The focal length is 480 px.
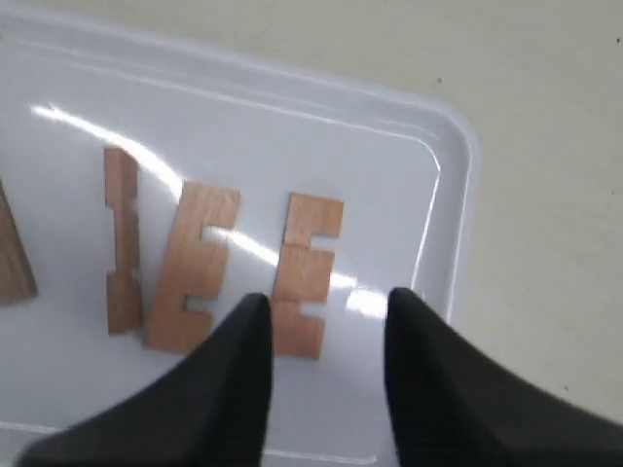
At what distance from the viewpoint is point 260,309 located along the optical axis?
125mm

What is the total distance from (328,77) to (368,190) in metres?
0.058

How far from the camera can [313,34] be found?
0.788 ft

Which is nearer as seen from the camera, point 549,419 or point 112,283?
point 549,419

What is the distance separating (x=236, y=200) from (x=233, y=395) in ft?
0.444

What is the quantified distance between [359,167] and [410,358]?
0.454 feet

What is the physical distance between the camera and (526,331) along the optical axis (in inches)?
9.67

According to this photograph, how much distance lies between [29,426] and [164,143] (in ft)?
0.427

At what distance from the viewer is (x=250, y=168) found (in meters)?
0.226

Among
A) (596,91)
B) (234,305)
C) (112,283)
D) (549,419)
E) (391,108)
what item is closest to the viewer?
(549,419)

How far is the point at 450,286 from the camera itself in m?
0.234

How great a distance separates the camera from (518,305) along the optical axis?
9.69 inches

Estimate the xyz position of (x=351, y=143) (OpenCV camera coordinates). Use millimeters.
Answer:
(21, -35, 237)

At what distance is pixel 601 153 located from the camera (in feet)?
0.866

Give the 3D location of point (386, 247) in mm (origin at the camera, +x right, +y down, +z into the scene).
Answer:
(38, 16, 235)

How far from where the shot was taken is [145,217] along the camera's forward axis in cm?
21.4

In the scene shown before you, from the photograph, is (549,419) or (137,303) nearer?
(549,419)

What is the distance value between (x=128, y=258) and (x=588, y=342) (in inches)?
9.09

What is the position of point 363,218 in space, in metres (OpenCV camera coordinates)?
(0.026, 0.002, 0.235)

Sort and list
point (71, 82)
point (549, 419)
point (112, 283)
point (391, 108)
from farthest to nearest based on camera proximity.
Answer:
point (391, 108)
point (71, 82)
point (112, 283)
point (549, 419)

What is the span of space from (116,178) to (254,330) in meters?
0.105

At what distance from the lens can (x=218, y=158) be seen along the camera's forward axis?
224mm

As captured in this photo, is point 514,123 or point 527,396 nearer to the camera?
point 527,396
